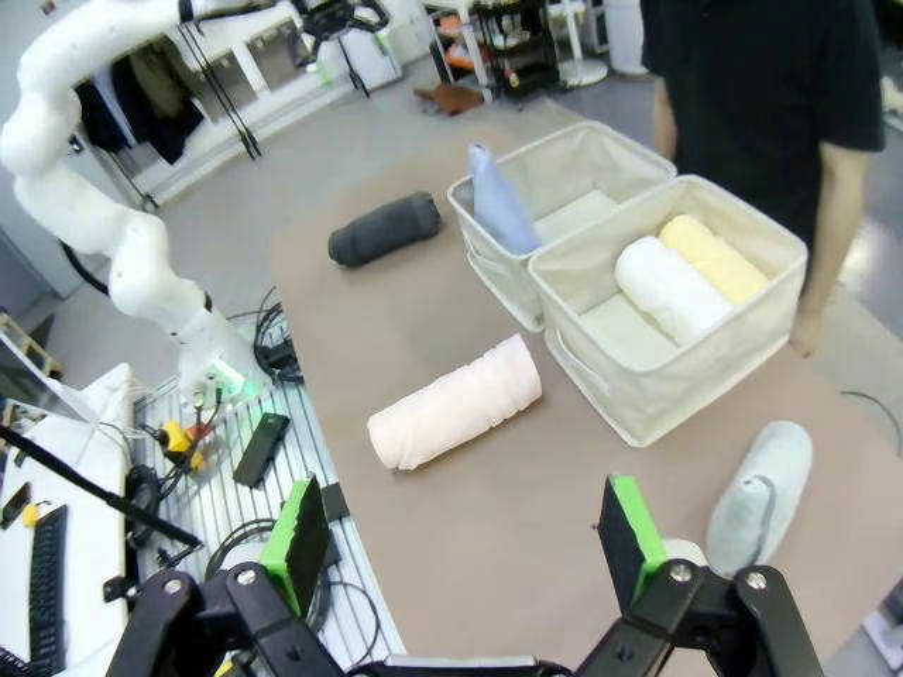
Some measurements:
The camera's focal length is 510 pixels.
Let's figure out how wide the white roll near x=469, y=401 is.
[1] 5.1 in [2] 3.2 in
2

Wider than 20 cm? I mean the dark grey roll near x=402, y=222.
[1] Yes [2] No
2

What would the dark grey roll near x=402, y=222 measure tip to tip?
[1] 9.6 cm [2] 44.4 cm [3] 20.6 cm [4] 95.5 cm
3

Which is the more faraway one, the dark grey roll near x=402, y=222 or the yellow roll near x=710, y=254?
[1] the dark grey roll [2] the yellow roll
1

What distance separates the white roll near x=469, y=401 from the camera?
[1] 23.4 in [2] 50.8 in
1

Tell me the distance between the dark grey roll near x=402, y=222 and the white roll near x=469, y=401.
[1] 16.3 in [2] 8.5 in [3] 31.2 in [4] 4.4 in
1

